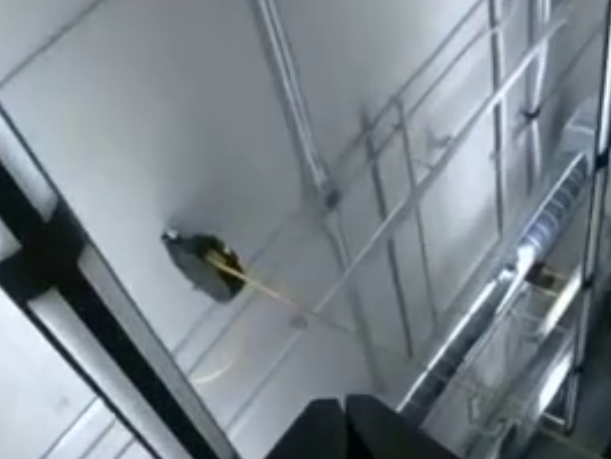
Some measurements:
**The spot at pixel (570, 231) is how far from the camera? Reply in plain English.**
It's about 440 cm away.

**Which object, the spot at pixel (411, 111) or the spot at pixel (480, 409), has more distance to the camera? Reply in plain English.**
The spot at pixel (480, 409) lies farther out.

**Distance from camera to the spot at pixel (496, 21) minus distance to the spot at pixel (118, 151): what is it? Reply in plain English.**
by 118 cm

**quick q: the spot at pixel (529, 176) farther from cam than the spot at pixel (508, 5)?**
yep

**How distant is the spot at pixel (480, 409) from the spot at pixel (496, 21)? Reply in plain English.**
The distance is about 220 cm.

**Calculate the distance from the spot at pixel (118, 151) to the spot at pixel (508, 5). Reply in plain English.**
My estimate is 211 cm.

**Q: distance between the spot at pixel (529, 176) and the spot at pixel (411, 111)? Reply in plain English.**
It comes to 122 cm.

